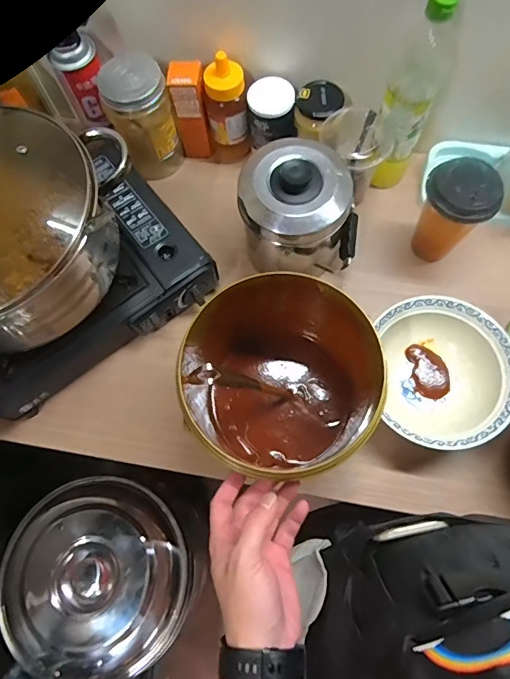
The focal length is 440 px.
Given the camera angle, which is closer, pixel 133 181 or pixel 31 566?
pixel 133 181

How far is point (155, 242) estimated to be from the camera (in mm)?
594

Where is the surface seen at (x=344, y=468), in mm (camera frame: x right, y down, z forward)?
(115, 165, 565)

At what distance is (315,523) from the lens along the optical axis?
588 mm

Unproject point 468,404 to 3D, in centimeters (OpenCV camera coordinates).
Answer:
(27.6, 8.4, 57.1)

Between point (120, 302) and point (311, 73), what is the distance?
0.429 meters

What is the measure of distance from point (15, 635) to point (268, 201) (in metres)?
0.889

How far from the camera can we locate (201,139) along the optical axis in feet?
2.308

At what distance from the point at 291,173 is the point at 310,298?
0.157 meters

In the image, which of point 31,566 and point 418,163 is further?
point 31,566

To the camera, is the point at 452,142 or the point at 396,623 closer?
the point at 396,623

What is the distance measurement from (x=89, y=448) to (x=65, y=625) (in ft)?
1.521

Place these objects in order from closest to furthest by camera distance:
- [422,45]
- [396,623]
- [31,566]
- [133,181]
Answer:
[396,623] → [422,45] → [133,181] → [31,566]

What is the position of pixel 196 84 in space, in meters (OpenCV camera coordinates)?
(-0.081, -0.354, 0.612)

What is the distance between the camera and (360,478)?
56.2cm

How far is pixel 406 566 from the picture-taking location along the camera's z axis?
36.0 centimetres

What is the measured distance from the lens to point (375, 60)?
575 mm

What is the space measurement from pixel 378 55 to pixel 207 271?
0.354m

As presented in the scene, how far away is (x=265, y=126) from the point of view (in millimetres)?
637

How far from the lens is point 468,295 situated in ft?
2.125

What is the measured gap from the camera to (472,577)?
1.012 feet

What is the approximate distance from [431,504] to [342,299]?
30.0 centimetres

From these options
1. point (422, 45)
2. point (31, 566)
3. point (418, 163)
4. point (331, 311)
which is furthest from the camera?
point (31, 566)
